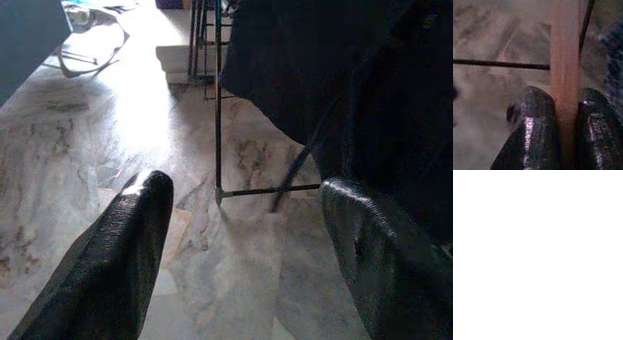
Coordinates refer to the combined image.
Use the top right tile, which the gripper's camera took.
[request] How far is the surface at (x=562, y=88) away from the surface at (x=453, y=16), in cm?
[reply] 105.8cm
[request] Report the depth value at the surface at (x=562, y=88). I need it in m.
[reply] 0.083m
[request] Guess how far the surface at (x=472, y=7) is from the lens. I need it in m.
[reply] 1.114m
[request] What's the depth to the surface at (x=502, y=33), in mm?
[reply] 1059mm
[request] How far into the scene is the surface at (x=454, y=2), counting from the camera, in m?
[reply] 1.107m
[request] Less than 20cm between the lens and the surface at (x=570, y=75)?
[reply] Yes
